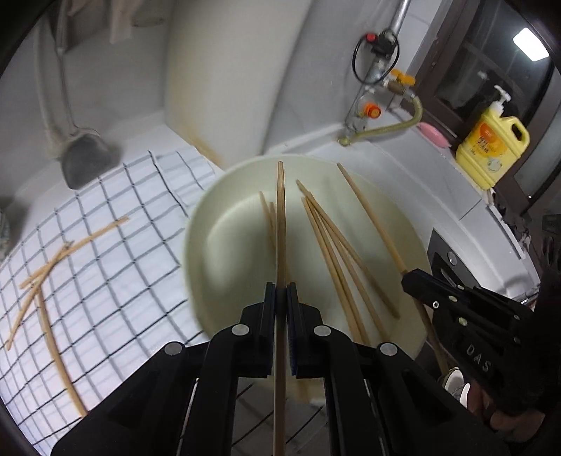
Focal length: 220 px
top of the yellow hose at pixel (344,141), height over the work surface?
8.1 in
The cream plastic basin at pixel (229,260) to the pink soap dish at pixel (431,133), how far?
20.8 in
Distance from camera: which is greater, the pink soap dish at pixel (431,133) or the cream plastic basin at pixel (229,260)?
The pink soap dish
